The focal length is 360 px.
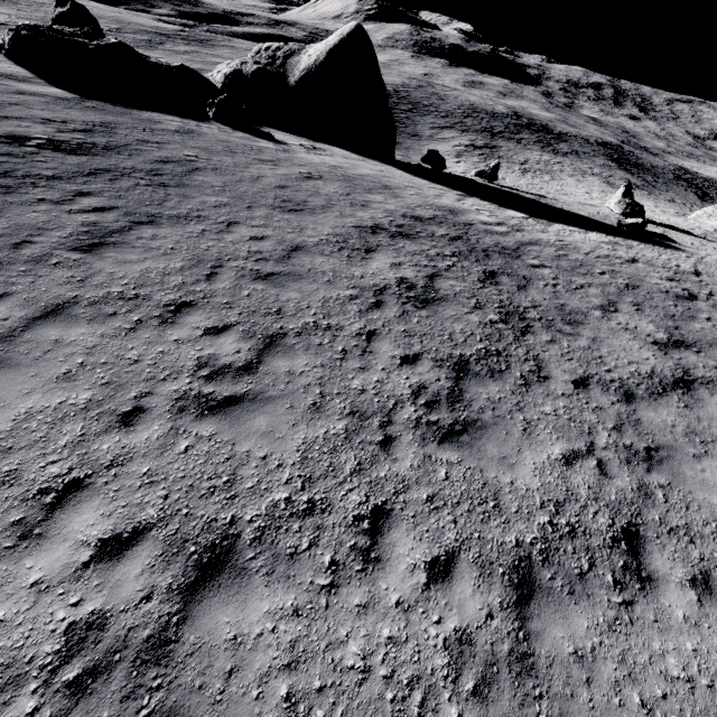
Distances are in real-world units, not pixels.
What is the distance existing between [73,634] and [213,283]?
21.6ft

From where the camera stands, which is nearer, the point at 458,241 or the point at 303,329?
the point at 303,329

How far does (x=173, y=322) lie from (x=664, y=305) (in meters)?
15.3

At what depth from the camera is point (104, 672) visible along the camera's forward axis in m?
3.55

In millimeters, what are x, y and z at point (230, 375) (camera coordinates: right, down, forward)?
(-2355, 319, 6582)

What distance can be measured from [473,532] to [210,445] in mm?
4179

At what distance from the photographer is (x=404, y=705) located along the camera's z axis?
149 inches

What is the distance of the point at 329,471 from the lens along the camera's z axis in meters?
5.59

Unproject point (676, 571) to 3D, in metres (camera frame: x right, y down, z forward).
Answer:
(4.84, 3.25, 5.46)

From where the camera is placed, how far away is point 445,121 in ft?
187

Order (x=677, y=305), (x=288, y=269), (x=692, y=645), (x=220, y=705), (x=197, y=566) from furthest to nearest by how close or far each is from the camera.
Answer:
(x=677, y=305)
(x=288, y=269)
(x=692, y=645)
(x=197, y=566)
(x=220, y=705)

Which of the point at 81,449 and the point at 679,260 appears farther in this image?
the point at 679,260

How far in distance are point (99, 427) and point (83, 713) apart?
10.9 feet

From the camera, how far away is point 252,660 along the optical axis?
383 cm

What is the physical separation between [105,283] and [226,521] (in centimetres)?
600

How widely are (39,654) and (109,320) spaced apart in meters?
5.28

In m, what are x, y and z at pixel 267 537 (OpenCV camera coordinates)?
(-1.20, 2.36, 4.73)

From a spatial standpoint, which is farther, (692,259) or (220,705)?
(692,259)

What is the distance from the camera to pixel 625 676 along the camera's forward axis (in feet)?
14.3

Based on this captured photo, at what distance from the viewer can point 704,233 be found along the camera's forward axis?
81.4ft

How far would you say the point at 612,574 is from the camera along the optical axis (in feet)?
17.2

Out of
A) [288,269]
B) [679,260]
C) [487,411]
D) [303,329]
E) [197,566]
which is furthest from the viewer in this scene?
[679,260]

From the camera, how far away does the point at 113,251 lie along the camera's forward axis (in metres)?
8.52
